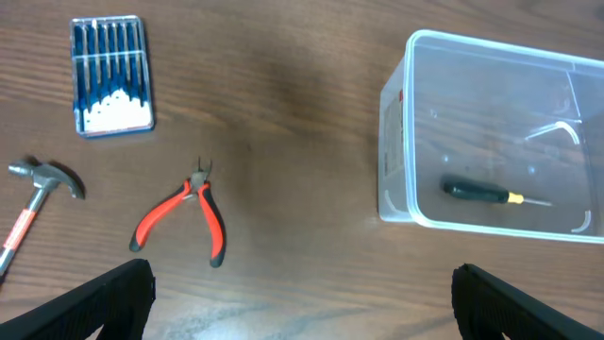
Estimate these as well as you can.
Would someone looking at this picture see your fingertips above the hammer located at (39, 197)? No.
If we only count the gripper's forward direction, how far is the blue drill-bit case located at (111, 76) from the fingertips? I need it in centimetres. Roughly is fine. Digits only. 26
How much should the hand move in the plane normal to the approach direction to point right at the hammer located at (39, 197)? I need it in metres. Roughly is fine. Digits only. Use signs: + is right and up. -0.25, -0.08
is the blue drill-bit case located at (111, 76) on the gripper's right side No.
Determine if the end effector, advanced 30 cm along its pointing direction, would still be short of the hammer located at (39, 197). No.
